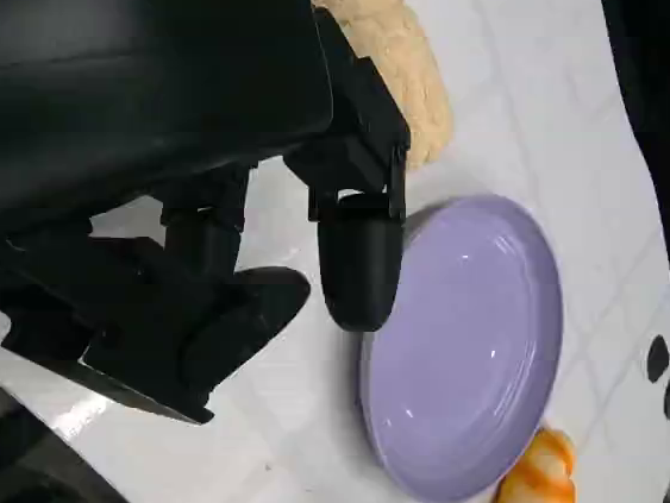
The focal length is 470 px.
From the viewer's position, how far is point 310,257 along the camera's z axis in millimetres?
250

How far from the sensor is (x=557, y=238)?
404 millimetres

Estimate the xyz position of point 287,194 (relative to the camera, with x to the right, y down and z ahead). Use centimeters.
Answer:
(-2.4, -2.9, 23.9)

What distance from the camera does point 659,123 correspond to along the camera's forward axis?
755 millimetres

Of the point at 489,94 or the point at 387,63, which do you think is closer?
the point at 387,63

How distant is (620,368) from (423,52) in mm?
457

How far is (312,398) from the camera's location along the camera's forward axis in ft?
0.841

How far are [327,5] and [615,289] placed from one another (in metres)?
0.442

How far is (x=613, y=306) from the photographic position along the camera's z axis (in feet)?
1.581

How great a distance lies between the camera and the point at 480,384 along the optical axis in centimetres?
34.1

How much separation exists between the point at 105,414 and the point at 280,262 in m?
0.102

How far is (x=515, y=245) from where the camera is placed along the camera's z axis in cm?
34.5

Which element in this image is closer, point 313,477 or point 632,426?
point 313,477

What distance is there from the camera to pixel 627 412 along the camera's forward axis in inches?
20.46

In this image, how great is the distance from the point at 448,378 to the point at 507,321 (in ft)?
0.243

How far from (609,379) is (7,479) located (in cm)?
76.0

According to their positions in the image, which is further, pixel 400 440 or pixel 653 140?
pixel 653 140

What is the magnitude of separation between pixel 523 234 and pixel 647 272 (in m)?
0.302

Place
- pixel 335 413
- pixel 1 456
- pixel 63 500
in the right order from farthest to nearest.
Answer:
pixel 1 456 > pixel 63 500 > pixel 335 413

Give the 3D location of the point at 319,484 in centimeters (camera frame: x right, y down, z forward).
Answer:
(-0.9, 13.1, 26.3)

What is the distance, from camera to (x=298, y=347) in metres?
0.249

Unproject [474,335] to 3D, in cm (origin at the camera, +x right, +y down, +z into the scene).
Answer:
(9.9, 6.1, 33.4)

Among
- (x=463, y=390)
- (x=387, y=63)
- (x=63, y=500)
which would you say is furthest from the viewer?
(x=63, y=500)
